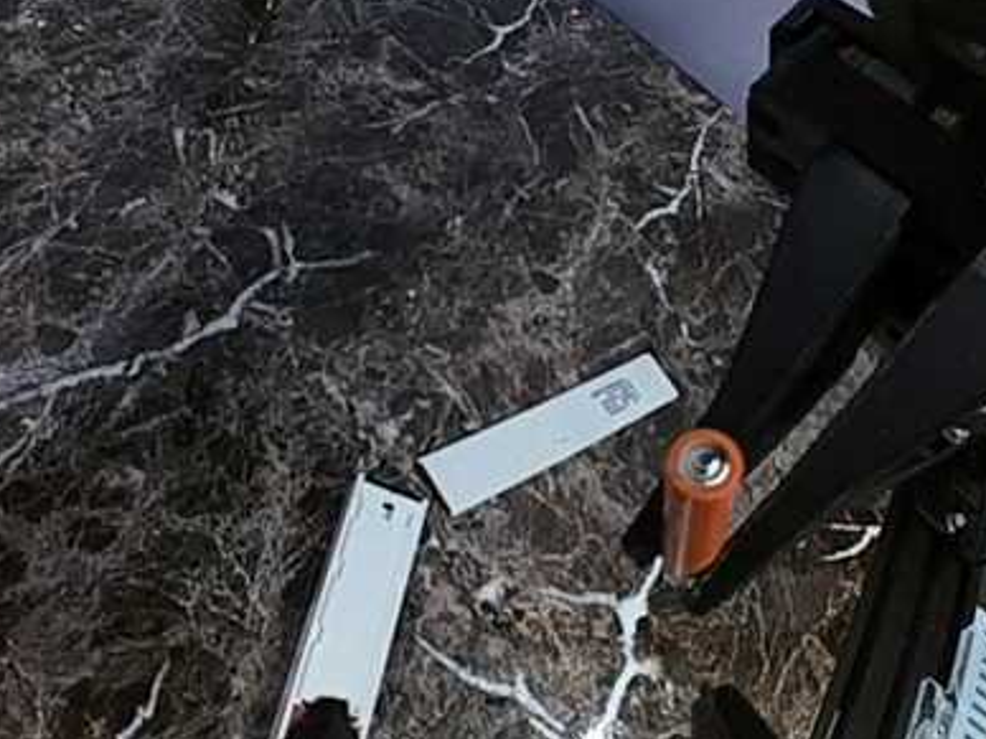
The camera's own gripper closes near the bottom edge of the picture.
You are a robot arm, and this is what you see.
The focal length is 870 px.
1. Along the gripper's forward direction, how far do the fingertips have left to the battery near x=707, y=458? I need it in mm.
32 mm
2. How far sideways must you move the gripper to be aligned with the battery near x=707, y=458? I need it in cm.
Right 2.5 cm
